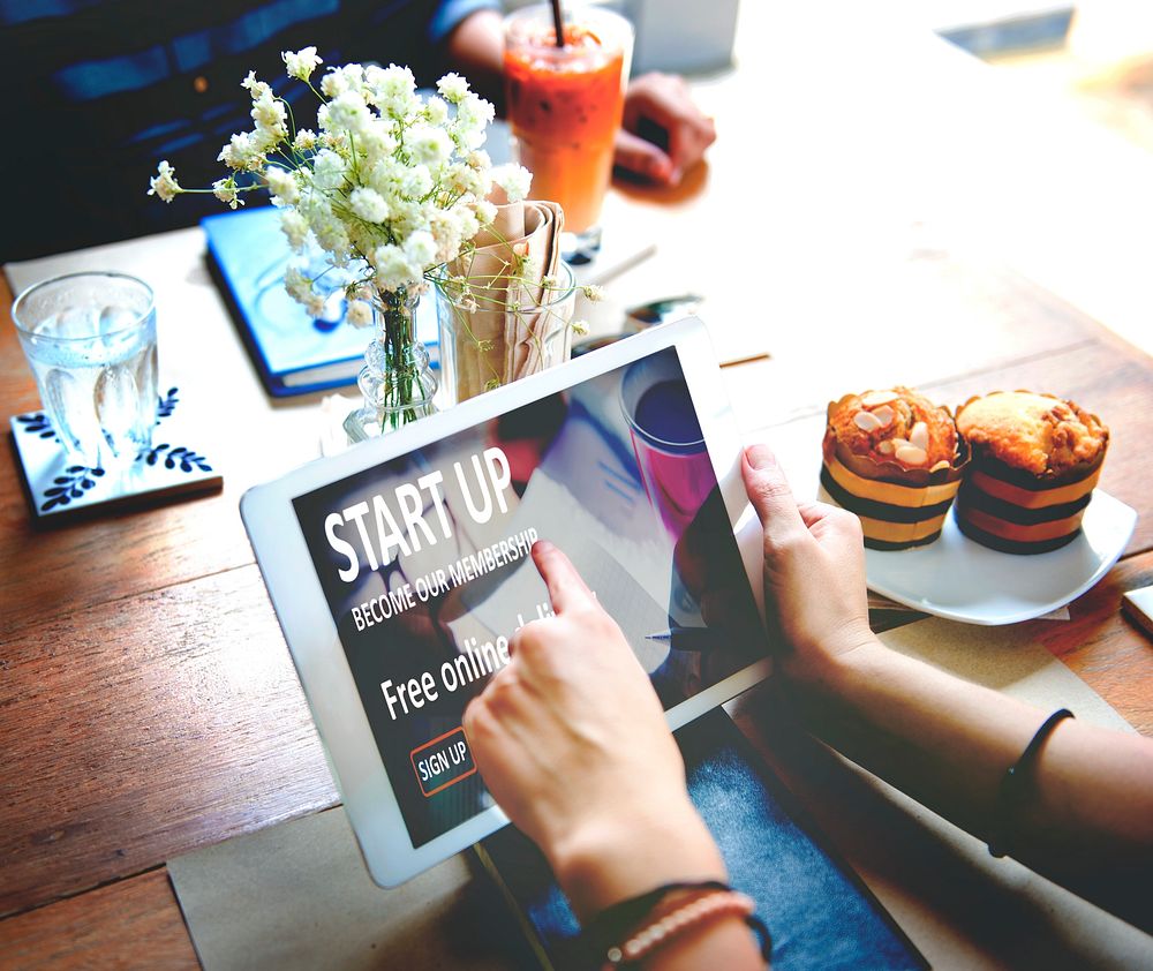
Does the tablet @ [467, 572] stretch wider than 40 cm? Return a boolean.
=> false
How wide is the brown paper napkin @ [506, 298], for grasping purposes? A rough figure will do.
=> approx. 6 cm
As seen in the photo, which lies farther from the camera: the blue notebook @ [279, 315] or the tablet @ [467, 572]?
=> the blue notebook
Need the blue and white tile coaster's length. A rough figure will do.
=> approx. 11 cm
